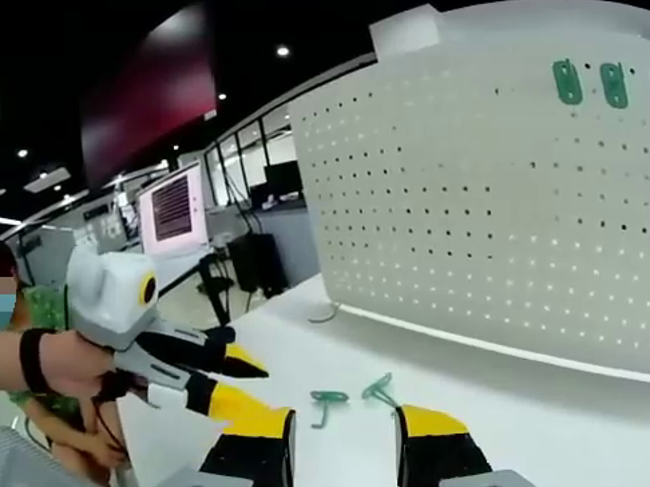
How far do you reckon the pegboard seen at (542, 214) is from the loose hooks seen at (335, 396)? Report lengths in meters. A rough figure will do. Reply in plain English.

They're about 0.30 m apart.

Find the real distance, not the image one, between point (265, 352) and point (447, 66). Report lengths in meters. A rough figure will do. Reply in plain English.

Around 0.46 m.

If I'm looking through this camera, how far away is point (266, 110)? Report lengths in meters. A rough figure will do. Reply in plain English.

About 4.82 m from the camera.

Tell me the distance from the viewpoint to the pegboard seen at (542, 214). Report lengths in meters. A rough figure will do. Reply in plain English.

I'd say 0.22 m.

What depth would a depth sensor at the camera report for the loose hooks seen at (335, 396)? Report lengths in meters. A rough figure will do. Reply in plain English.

0.28 m from the camera.

